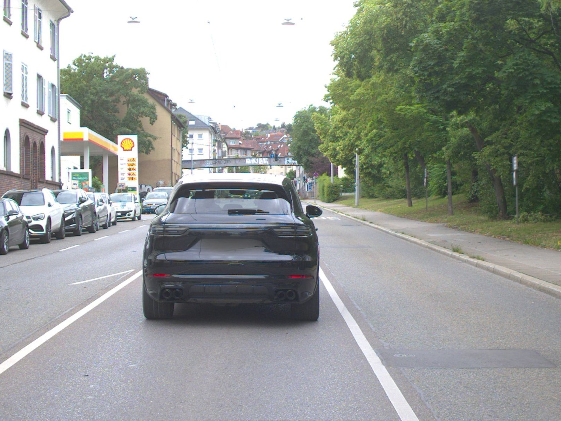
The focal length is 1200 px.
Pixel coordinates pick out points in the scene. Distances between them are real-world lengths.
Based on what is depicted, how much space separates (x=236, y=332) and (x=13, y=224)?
708 inches

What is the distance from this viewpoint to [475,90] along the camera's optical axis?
28768mm

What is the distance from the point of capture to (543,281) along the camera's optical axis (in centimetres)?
1824

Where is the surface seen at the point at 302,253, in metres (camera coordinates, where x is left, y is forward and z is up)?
(-0.23, 12.42, -0.44)

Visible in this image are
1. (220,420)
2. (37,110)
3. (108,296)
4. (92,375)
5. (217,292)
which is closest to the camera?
(220,420)

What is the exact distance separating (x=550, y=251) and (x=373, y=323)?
42.0ft

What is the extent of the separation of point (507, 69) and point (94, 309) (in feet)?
53.3

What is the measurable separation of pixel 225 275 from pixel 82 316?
245cm

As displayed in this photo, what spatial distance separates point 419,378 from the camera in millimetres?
9690

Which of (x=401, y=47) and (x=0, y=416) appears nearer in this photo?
(x=0, y=416)

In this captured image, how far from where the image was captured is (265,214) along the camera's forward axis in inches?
494

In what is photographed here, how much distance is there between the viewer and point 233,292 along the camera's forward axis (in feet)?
40.5

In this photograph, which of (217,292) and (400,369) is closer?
(400,369)

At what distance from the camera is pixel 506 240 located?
3083 cm

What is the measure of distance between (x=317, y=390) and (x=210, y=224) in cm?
357

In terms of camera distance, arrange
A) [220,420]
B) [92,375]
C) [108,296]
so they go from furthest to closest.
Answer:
[108,296] > [92,375] > [220,420]

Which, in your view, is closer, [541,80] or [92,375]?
[92,375]

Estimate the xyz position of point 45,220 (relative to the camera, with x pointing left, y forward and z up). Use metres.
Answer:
(6.90, 35.24, -0.31)

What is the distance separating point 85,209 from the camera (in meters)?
40.6

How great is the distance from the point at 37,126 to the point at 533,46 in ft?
93.5

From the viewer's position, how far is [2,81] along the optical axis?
46.7 metres

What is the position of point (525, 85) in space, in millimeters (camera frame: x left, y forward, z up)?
(-5575, 27379, 2826)

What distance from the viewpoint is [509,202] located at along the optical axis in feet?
131
